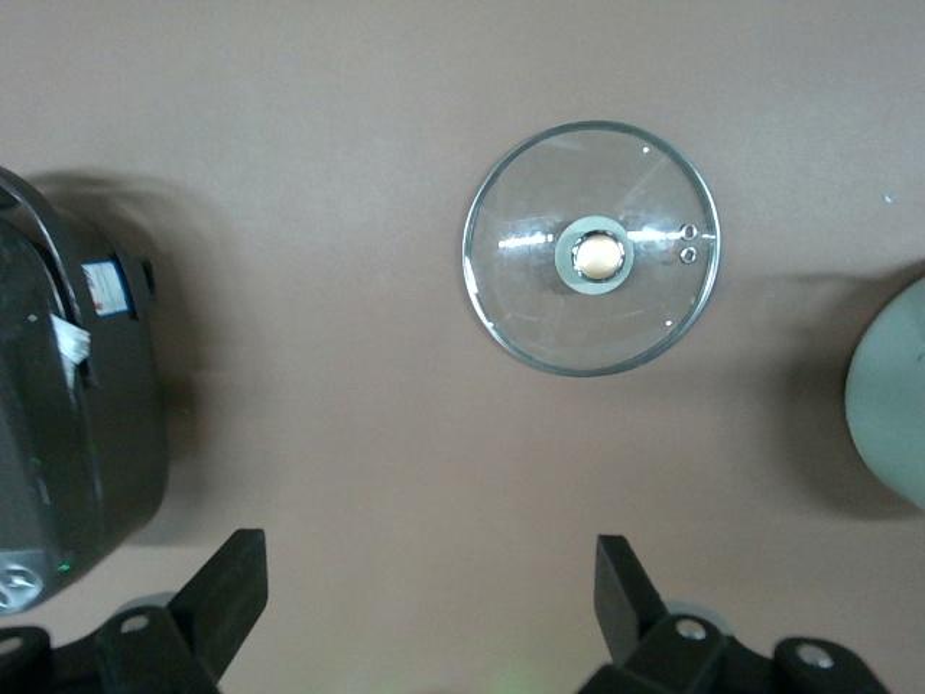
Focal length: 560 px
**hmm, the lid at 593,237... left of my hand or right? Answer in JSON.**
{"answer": "right"}

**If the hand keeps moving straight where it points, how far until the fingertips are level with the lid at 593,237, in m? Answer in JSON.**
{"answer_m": 0.332}

